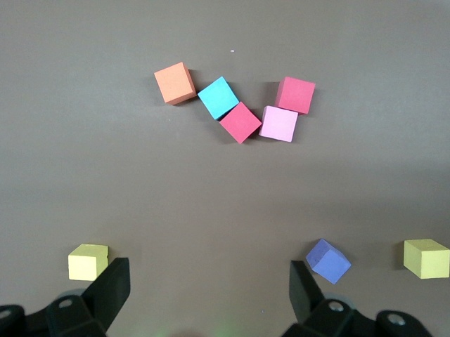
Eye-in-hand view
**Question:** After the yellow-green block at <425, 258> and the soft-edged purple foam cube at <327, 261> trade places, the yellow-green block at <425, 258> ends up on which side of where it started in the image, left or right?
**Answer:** left

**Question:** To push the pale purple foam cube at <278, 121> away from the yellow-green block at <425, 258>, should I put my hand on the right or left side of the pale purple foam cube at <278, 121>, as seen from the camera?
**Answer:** right

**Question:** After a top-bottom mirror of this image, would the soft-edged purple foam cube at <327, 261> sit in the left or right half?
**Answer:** right

